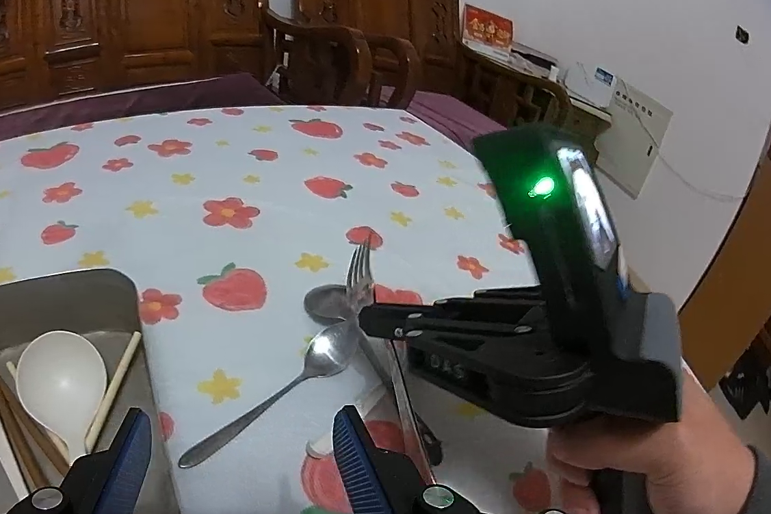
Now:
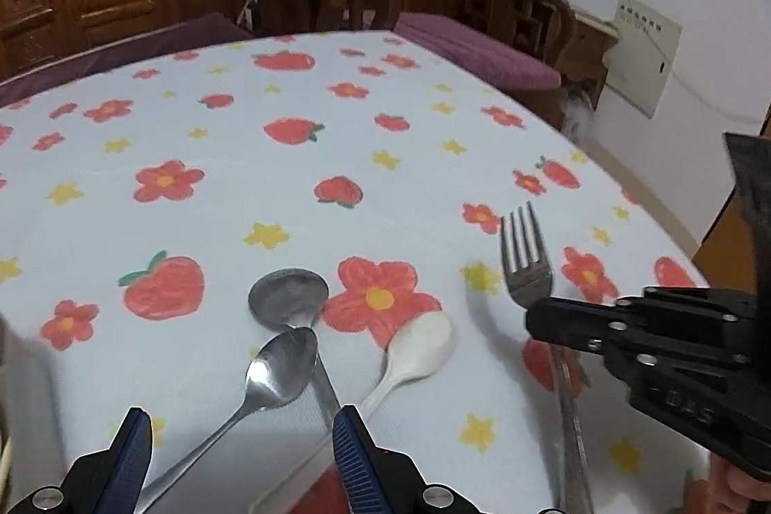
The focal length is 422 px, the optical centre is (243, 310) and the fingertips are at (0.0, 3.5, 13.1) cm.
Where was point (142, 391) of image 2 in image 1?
[221, 359]
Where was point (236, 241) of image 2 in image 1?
[288, 263]
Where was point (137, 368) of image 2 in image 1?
[217, 343]
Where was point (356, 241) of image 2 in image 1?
[378, 273]
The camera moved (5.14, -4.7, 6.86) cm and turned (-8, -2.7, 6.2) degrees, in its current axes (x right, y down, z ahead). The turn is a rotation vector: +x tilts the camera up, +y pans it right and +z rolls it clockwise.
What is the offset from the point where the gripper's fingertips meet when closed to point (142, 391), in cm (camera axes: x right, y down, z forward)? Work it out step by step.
Match in image 1: (221, 359)
Lens distortion: small
Without the rotation = (221, 359) rotated by (8, 2.7, -6.2) degrees = (243, 301)
Disparity in x = 243 - 142 = 101 px
Pixels from centre = 243 - 243 = 0 px
Depth = (focal length * move right - pixels from centre * move ahead) / disparity = (422 * 5.14 - 0 * 6.86) / 101 = (2169.08 - 0) / 101 = 2169.08 / 101 = 21.5 cm
Right of the camera ~ -5.3 cm
Down from the camera ~ 4.3 cm
From the fingertips = (right, down, depth) - fingertips = (-5.3, 4.3, 21.5) - (0.0, 3.5, 13.1) = (-5.3, 0.8, 8.4) cm
Would the fingertips close on that exact spot? no
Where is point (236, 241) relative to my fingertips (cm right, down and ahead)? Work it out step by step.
Match in image 1: (288, 263)
Lens distortion: small
Without the rotation = (288, 263) rotated by (8, 2.7, -6.2) degrees = (301, 196)
Disparity in x = 301 - 236 = 65 px
Pixels from centre = 301 - 243 = 58 px
Depth = (focal length * move right - pixels from centre * move ahead) / disparity = (422 * 5.14 - 58 * 6.86) / 65 = (2169.08 - 397.88) / 65 = 1771.2 / 65 = 27.2 cm
Right of the camera = (x - centre x) * depth / focal length = (236 - 243) * 27.2 / 422 = -0.5 cm
Down from the camera = (y - centre y) * depth / focal length = (241 - 310) * 27.2 / 422 = -4.4 cm
From the fingertips = (right, down, depth) - fingertips = (-0.5, -4.4, 27.2) - (0.0, 3.5, 13.1) = (-0.5, -7.9, 14.1) cm
Would the fingertips close on that exact spot? no
